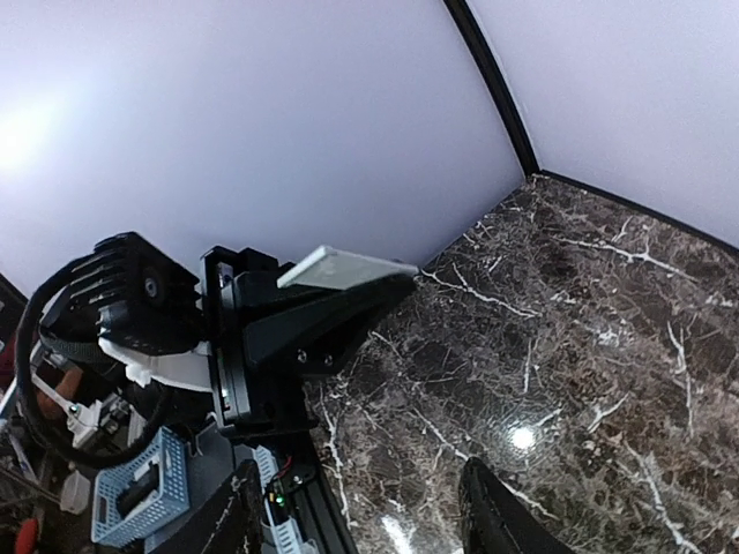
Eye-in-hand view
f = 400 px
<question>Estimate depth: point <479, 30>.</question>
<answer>66.4 centimeters.</answer>
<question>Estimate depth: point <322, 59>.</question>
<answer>61.7 centimeters.</answer>
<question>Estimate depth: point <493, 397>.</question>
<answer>52.6 centimeters.</answer>
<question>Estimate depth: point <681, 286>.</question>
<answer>44.7 centimeters.</answer>
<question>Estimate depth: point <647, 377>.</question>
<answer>40.5 centimeters.</answer>
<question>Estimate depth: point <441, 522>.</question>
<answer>43.6 centimeters.</answer>
